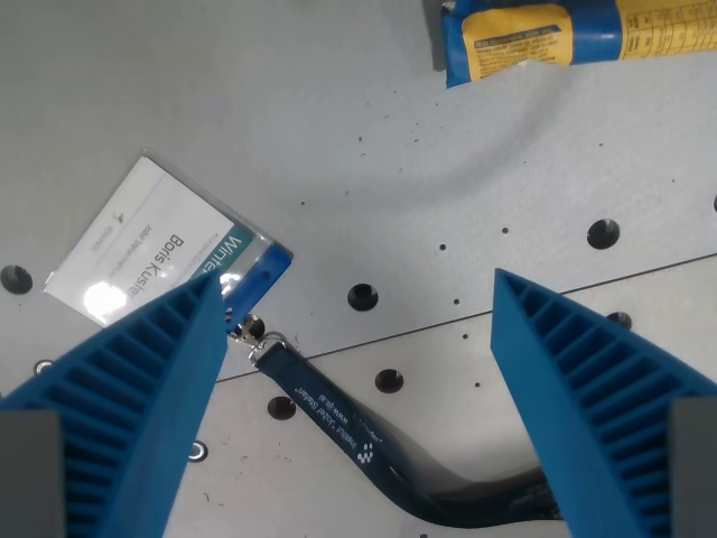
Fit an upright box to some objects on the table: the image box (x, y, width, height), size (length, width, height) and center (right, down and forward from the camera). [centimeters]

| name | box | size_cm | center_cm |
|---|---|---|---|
| dark blue lanyard | [257, 344, 304, 184] | [21.6, 5.7, 2.1] | [2.7, 12.0, 43.6] |

